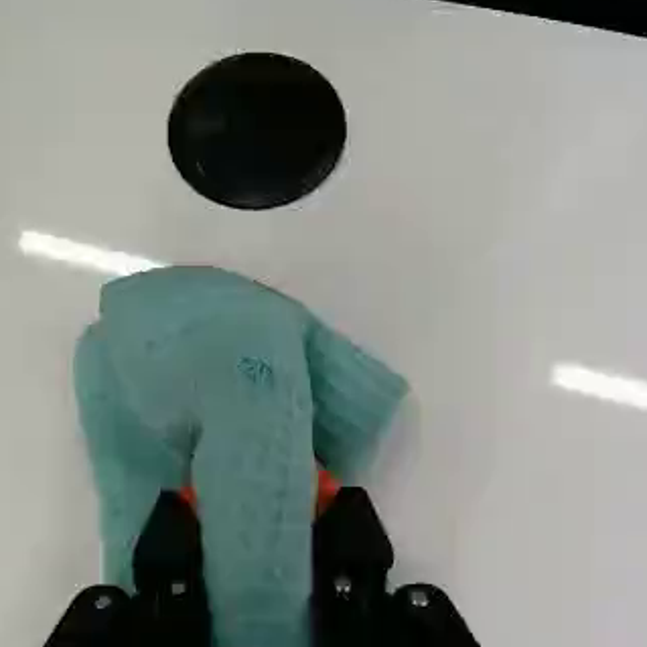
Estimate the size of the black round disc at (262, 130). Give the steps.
Physical size: about 8.9 cm
Endpoints: (169, 130), (345, 130)
Size in the image = 345 - 169 = 176 px
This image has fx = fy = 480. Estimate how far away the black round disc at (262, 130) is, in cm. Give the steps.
Depth = focal length * physical size / size in the image = 480 * 8.9 / 176 = 24.3 cm
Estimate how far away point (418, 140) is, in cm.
23.7
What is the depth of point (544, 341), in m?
0.215
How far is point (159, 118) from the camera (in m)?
0.246
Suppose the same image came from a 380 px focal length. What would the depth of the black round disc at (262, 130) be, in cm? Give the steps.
Depth = focal length * physical size / size in the image = 380 * 8.9 / 176 = 19.2 cm
